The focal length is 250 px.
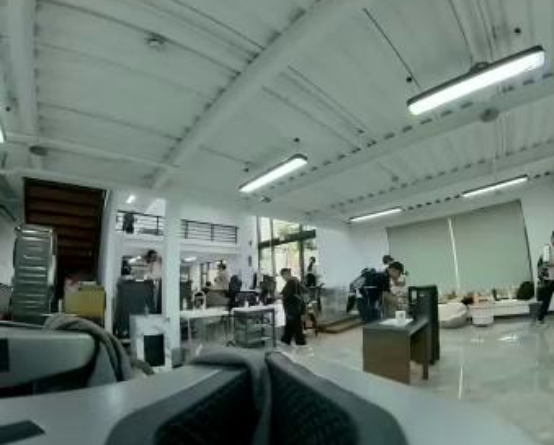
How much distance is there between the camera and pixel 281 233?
16.558ft

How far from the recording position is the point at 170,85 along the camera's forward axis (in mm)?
1993

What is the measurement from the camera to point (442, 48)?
1.605m

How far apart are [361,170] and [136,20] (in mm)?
3527

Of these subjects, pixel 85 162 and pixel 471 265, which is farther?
pixel 471 265

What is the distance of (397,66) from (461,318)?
5.032 meters

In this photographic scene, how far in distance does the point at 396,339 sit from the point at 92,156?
170.97 inches

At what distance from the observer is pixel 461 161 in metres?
3.468

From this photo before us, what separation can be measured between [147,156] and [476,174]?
5127 mm

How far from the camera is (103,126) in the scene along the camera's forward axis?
2.392 meters

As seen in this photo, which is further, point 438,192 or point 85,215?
point 438,192

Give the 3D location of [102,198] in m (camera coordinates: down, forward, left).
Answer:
(-0.442, 3.780, 3.052)

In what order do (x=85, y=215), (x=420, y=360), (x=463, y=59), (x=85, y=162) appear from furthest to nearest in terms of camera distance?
1. (x=85, y=215)
2. (x=85, y=162)
3. (x=420, y=360)
4. (x=463, y=59)

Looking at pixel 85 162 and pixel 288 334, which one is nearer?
pixel 85 162

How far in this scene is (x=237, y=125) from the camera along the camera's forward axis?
8.779 ft

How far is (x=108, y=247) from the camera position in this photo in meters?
3.436

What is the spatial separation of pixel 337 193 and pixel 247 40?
11.819ft

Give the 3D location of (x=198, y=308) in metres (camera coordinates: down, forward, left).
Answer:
(1.528, 4.142, 1.392)

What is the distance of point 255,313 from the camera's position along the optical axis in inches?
170.08

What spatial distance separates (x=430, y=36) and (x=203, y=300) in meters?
4.625

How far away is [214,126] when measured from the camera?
2.341 m

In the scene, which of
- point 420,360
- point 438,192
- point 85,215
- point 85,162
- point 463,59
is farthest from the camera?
point 438,192

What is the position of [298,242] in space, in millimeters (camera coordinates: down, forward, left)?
(408, 4967, -429)
